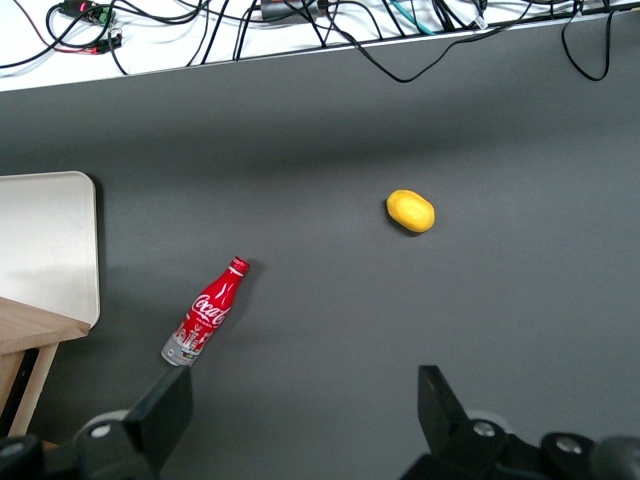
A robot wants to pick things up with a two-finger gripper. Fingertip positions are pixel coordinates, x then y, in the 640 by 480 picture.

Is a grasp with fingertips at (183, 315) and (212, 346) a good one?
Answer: Yes

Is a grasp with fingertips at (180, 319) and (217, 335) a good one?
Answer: Yes

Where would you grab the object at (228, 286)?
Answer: [[193, 297], [229, 323]]

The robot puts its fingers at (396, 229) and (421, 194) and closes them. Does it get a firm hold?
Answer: Yes

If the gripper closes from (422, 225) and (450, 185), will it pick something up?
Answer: No

